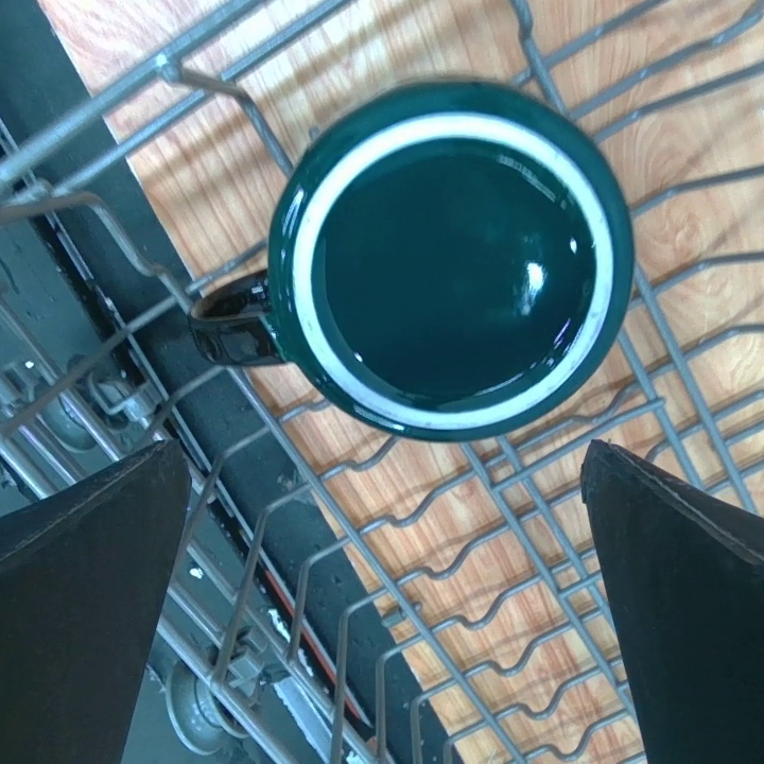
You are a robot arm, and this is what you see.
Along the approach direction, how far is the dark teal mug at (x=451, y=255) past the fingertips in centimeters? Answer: 3.2
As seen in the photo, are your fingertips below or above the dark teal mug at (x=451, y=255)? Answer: below
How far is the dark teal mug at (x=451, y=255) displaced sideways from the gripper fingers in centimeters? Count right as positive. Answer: 1.4
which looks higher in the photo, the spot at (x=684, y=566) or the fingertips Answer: the fingertips
